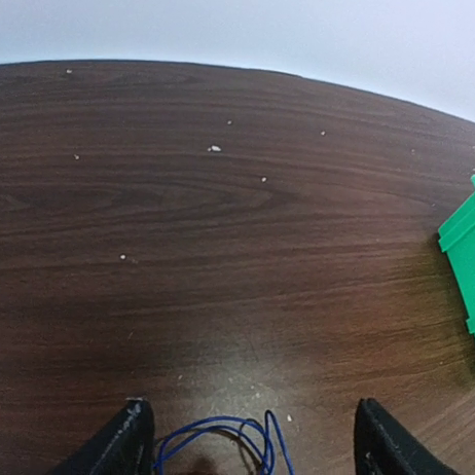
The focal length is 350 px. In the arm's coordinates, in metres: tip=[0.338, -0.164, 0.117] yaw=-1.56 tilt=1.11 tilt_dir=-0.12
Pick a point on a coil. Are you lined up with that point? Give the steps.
Coil: pixel (222, 445)
Spot straight below the gripper: (205, 442)
Gap right in the image ≈ 0.010 m
Gap up in the image ≈ -0.001 m
Image right, in the arm's axes = (cos(yaw), sin(yaw)) = (cos(-1.56), sin(-1.56)) = (0.011, -1.000)
Image up, in the arm's axes = (-sin(yaw), cos(yaw)) = (1.000, 0.011)
Move = gap right × image right + gap up × image up = 0.010 × (0.011, -1.000) + (-0.001) × (1.000, 0.011) = (-0.001, -0.010) m
New position = tip + move = (0.338, -0.164) + (-0.001, -0.010) = (0.337, -0.174) m
Distance to move = √((-0.001)² + (-0.010)²) = 0.010 m
Lined up (within 0.02 m)? 0.010 < 0.02, so yes
